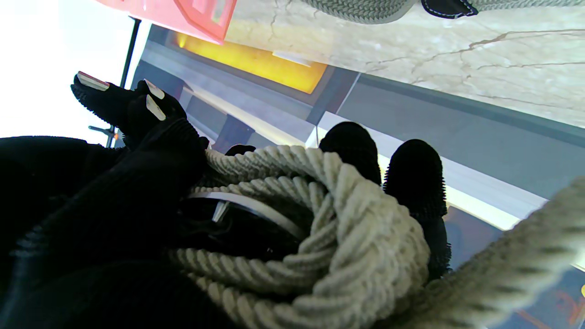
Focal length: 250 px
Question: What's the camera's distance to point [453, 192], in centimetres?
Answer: I'd say 32.1 centimetres.

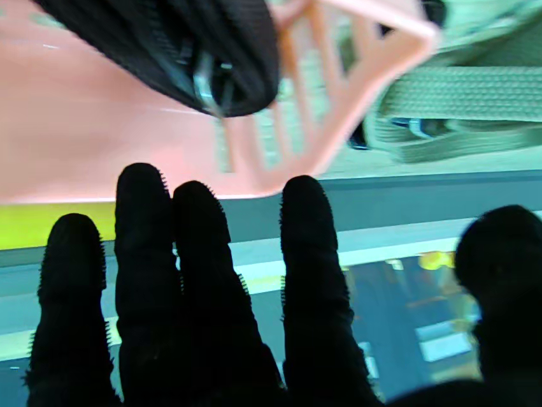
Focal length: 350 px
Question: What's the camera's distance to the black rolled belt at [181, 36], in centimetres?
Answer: I'd say 12.8 centimetres.

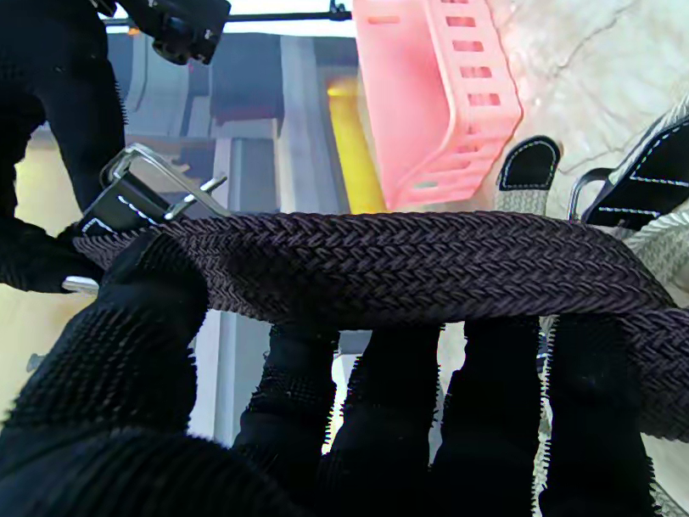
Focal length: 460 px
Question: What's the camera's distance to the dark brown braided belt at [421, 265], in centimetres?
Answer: I'd say 10.2 centimetres.

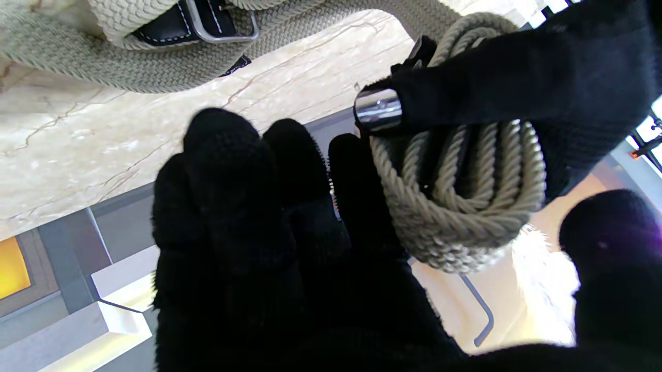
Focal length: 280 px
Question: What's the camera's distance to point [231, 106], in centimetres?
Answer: I'd say 32.7 centimetres.

